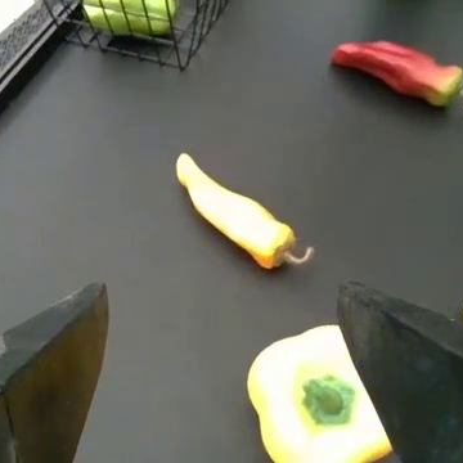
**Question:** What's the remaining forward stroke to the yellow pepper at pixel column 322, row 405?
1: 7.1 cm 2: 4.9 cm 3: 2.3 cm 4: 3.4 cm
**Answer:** 1

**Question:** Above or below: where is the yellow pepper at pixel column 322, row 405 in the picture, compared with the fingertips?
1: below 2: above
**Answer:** 1

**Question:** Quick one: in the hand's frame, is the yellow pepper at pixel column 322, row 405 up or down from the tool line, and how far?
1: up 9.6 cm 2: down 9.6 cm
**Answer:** 2

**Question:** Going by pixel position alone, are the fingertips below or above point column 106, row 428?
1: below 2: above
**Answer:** 2

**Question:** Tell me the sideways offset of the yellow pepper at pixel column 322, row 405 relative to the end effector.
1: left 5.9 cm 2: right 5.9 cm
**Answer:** 2

